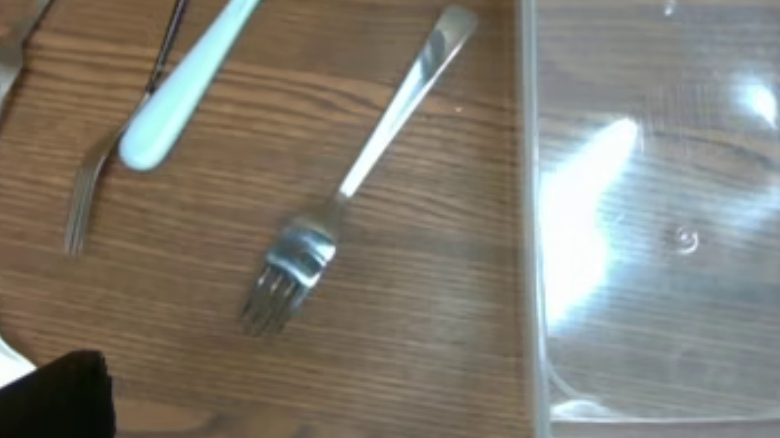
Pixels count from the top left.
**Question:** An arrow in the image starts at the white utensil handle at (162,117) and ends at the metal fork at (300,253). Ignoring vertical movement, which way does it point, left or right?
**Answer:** right

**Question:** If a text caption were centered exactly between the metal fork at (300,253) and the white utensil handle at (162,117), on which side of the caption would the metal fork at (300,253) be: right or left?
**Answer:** right

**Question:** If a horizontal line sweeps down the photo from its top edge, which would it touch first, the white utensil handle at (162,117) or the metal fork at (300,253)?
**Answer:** the white utensil handle

